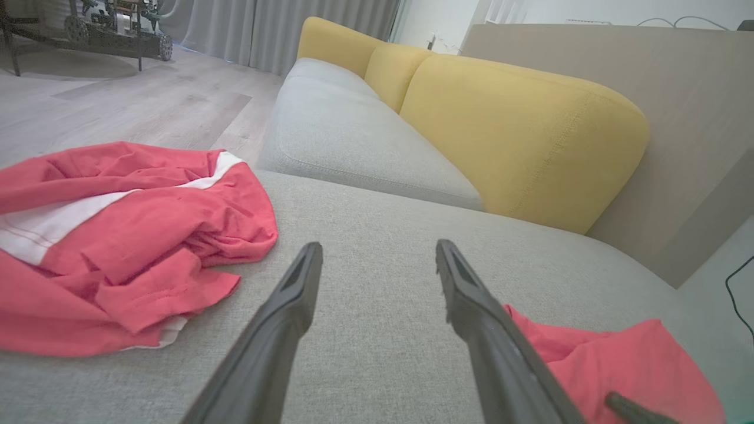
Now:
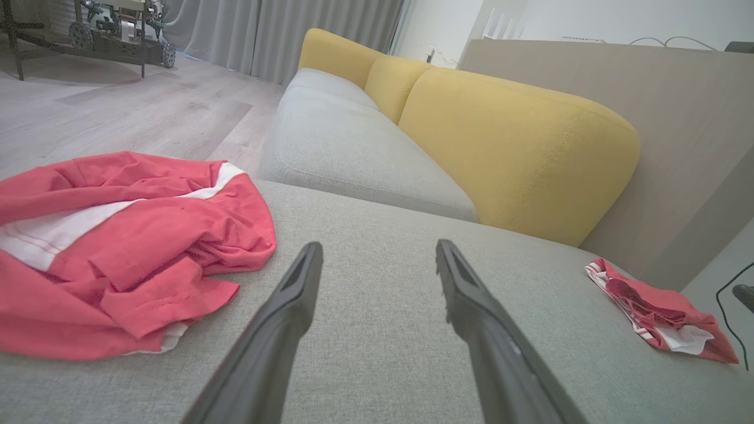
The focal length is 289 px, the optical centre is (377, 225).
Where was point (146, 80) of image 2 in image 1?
[143, 74]
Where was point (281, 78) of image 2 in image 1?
[279, 69]
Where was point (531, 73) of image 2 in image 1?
[535, 58]
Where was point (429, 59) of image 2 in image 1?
[430, 45]
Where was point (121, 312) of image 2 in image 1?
[116, 306]
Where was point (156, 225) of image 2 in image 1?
[151, 215]
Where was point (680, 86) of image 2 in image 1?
[690, 68]
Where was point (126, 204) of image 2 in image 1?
[121, 194]
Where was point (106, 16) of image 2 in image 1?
[101, 9]
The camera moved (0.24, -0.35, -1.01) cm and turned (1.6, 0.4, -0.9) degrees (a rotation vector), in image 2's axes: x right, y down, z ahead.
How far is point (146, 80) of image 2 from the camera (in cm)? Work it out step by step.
Match in image 1: (143, 74)
Lens distortion: too large to triangulate
Depth ≈ 182.6 cm
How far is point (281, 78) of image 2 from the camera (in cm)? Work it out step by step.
Match in image 1: (279, 69)
Lens distortion: small
Corrected for the turn = (279, 69) rotated by (-1.6, -0.4, 0.9) degrees = (281, 77)
Shift in y = 77 - 78 = -1 px, too small to triangulate
Depth ≈ 327.9 cm
